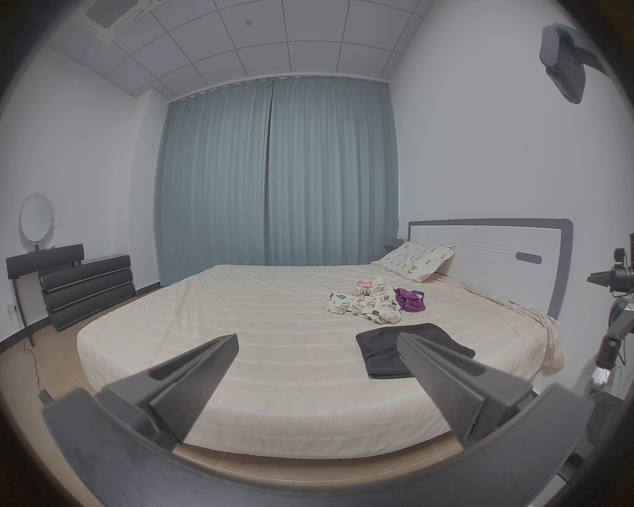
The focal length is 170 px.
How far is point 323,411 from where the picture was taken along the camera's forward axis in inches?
11.09

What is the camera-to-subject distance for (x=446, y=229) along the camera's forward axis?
3.716ft

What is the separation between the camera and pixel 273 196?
190.4 cm

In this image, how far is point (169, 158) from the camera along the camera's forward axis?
1746mm

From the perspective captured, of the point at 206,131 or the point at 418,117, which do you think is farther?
the point at 206,131

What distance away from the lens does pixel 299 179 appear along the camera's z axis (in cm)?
189.1

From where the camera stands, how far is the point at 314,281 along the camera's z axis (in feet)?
3.89

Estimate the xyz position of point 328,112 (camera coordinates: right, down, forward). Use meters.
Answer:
(0.152, -1.787, 1.783)

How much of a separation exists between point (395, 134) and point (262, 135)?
1682 mm

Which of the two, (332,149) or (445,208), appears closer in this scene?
(445,208)

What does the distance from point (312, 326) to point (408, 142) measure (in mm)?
2088

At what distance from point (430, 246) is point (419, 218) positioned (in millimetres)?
412

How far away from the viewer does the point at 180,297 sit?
777mm

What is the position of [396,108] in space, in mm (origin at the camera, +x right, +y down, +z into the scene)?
(1039, -1891, 1687)

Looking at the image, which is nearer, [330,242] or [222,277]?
[222,277]

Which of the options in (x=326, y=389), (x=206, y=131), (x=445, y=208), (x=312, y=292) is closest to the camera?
(x=326, y=389)

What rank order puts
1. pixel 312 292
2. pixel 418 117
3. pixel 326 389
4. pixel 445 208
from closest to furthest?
pixel 326 389 → pixel 312 292 → pixel 445 208 → pixel 418 117

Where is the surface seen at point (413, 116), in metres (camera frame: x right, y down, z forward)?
(1.051, -1.492, 1.388)

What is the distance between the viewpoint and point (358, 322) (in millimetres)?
640

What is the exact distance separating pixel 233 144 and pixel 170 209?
121.6cm

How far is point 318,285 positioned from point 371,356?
703mm

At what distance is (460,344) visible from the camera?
1.402ft

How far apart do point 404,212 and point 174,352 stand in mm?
2194
